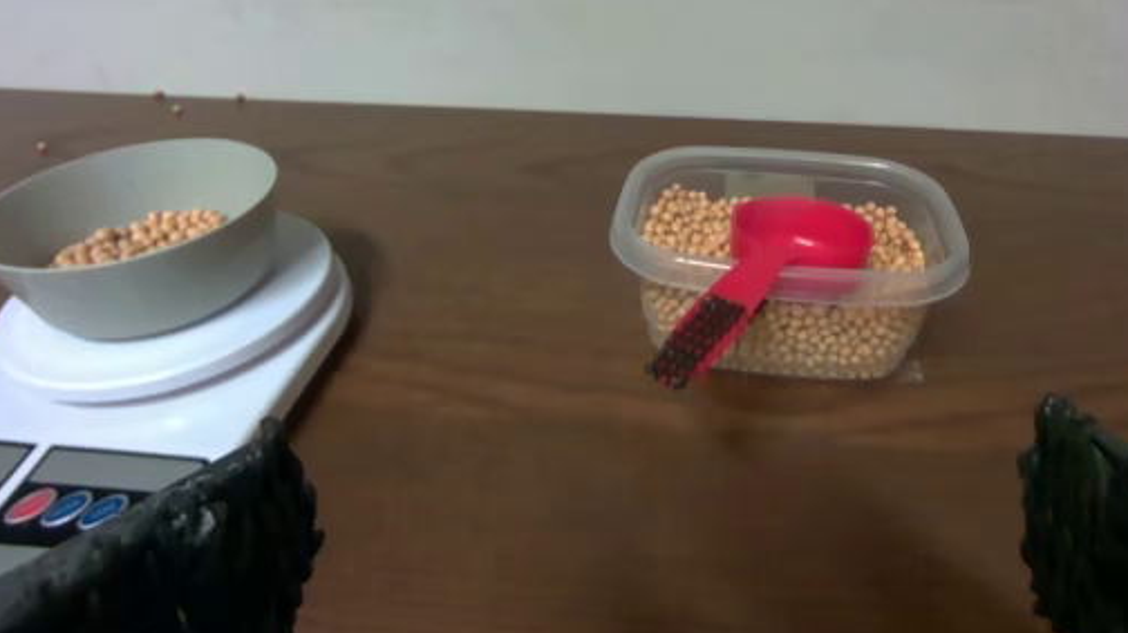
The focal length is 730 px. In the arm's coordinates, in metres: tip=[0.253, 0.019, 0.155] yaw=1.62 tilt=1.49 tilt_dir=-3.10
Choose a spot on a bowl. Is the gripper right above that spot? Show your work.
Bowl: pixel (148, 294)
Where the gripper would land: below the picture
Gap right in the picture ~ -0.201 m
Gap up in the picture ~ 0.174 m
Picture right, in the arm's axes = (cos(yaw), sin(yaw)) = (cos(1.62), sin(1.62)) = (-0.049, 0.999)
Picture up, in the arm's axes = (-sin(yaw), cos(yaw)) = (-0.999, -0.049)
Move = gap right * picture right + gap up * picture up = -0.201 * (-0.049, 0.999) + 0.174 * (-0.999, -0.049) = (-0.164, -0.209) m
New position = tip + move = (0.253, 0.019) + (-0.164, -0.209) = (0.089, -0.190) m
Distance to move = sqrt((-0.164)**2 + (-0.209)**2) = 0.266 m
Lined up (within 0.02 m)? 0.266 >= 0.02, so no
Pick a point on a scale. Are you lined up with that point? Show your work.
Scale: pixel (83, 419)
Where the gripper would land: below the picture
Gap right in the picture ~ -0.231 m
Gap up in the picture ~ 0.153 m
Picture right, in the arm's axes = (cos(yaw), sin(yaw)) = (cos(1.62), sin(1.62)) = (-0.049, 0.999)
Picture up, in the arm's axes = (-sin(yaw), cos(yaw)) = (-0.999, -0.049)
Move = gap right * picture right + gap up * picture up = -0.231 * (-0.049, 0.999) + 0.153 * (-0.999, -0.049) = (-0.142, -0.238) m
New position = tip + move = (0.253, 0.019) + (-0.142, -0.238) = (0.111, -0.219) m
Distance to move = sqrt((-0.142)**2 + (-0.238)**2) = 0.277 m
Lined up (within 0.02 m)? 0.277 >= 0.02, so no
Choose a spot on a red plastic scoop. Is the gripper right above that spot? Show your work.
Red plastic scoop: pixel (771, 218)
Where the gripper would land: below the picture
Gap right in the picture ~ 0.057 m
Gap up in the picture ~ 0.238 m
Picture right, in the arm's axes = (cos(yaw), sin(yaw)) = (cos(1.62), sin(1.62)) = (-0.049, 0.999)
Picture up, in the arm's axes = (-sin(yaw), cos(yaw)) = (-0.999, -0.049)
Move = gap right * picture right + gap up * picture up = 0.057 * (-0.049, 0.999) + 0.238 * (-0.999, -0.049) = (-0.241, 0.045) m
New position = tip + move = (0.253, 0.019) + (-0.241, 0.045) = (0.012, 0.064) m
Distance to move = sqrt((-0.241)**2 + 0.045**2) = 0.245 m
Lined up (within 0.02 m)? 0.245 >= 0.02, so no
